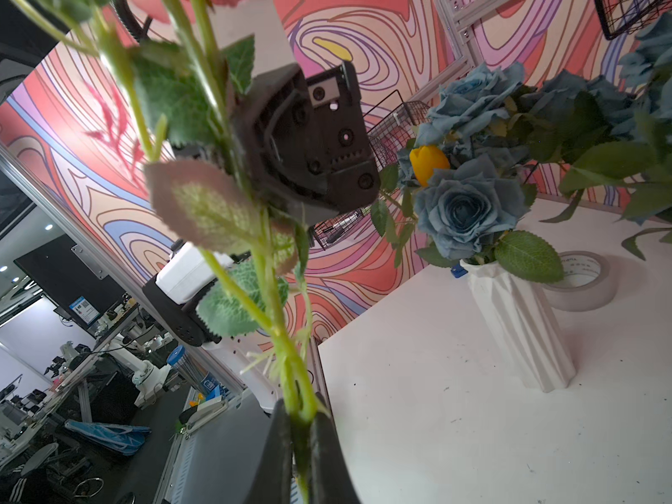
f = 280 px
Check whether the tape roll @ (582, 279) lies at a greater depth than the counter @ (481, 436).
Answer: yes
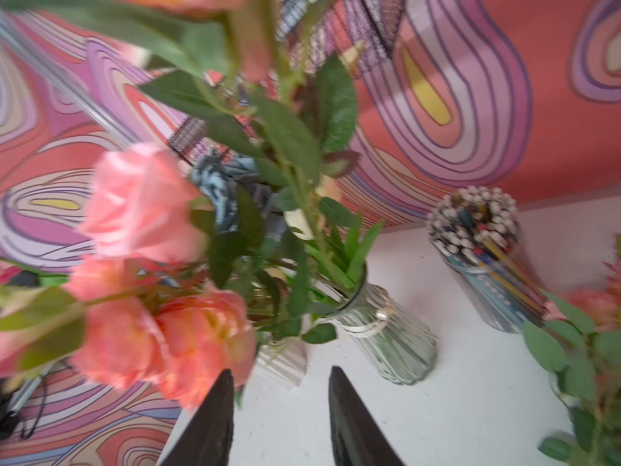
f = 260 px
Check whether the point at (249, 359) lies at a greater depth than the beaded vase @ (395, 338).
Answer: no
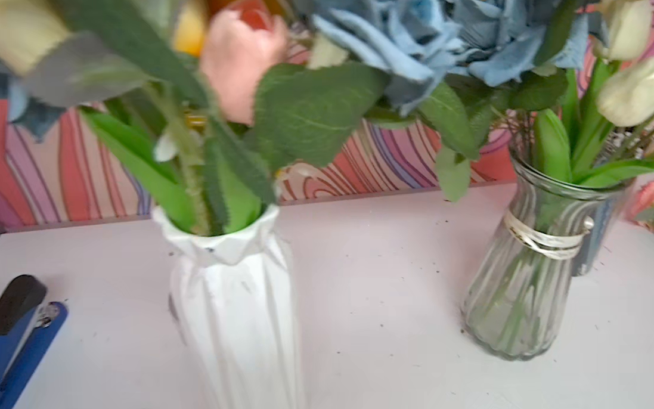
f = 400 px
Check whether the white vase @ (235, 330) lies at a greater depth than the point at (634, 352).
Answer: no
